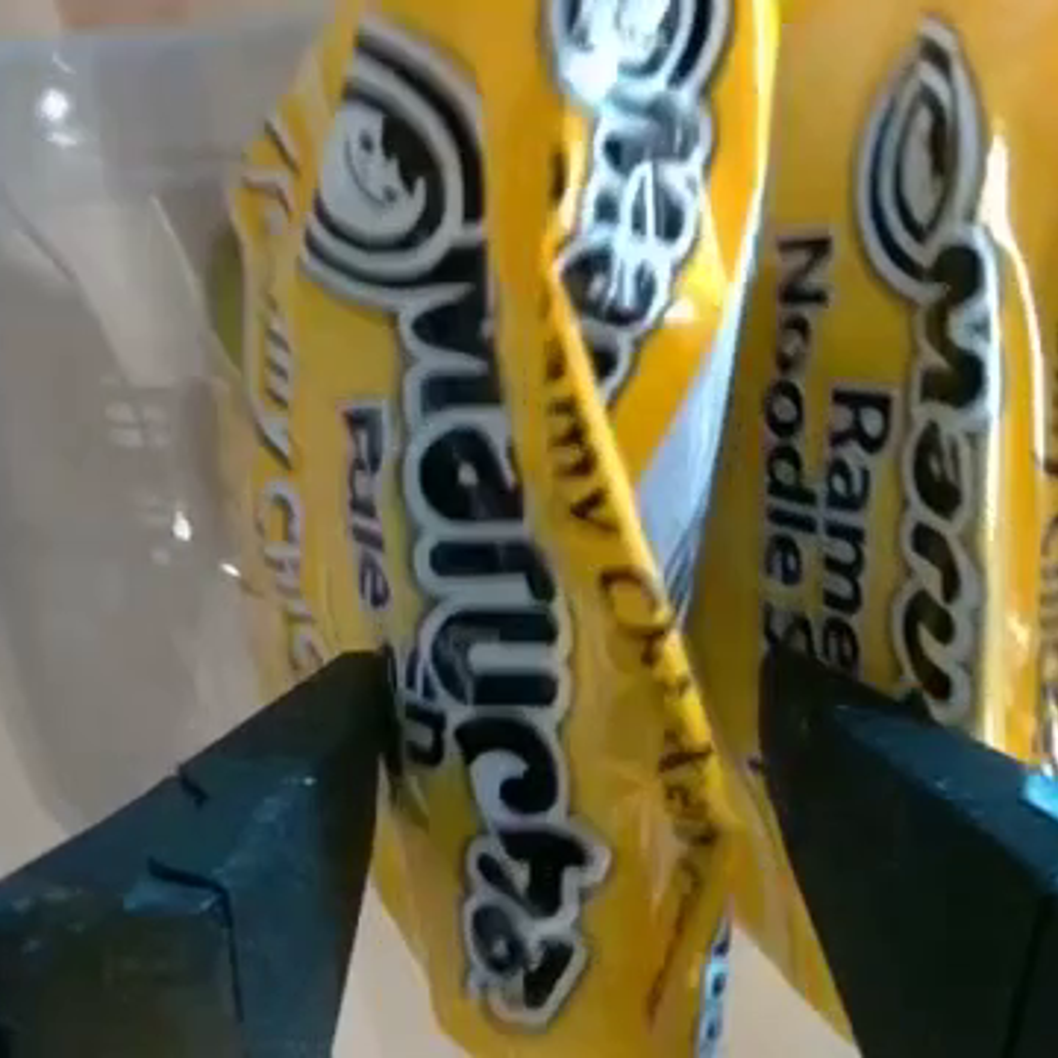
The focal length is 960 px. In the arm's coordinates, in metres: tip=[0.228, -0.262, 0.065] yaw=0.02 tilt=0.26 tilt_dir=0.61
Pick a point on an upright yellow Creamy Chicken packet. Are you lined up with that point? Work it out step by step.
Upright yellow Creamy Chicken packet: pixel (548, 504)
Going straight down, the gripper lands at: (584, 692)
Error right in the picture: about -0.011 m
Error up in the picture: about 0.026 m
Picture right, in the arm's axes = (cos(yaw), sin(yaw)) = (cos(0.02), sin(0.02)) = (1.000, 0.020)
Picture up, in the arm's axes = (-sin(yaw), cos(yaw)) = (-0.020, 1.000)
Move = error right * picture right + error up * picture up = -0.011 * (1.000, 0.020) + 0.026 * (-0.020, 1.000) = (-0.012, 0.026) m
Goal = tip + move = (0.228, -0.262) + (-0.012, 0.026) = (0.216, -0.236) m
Length of the move = sqrt((-0.012)^2 + 0.026^2) = 0.029 m
Lined up (within 0.02 m)? 0.029 >= 0.02, so no
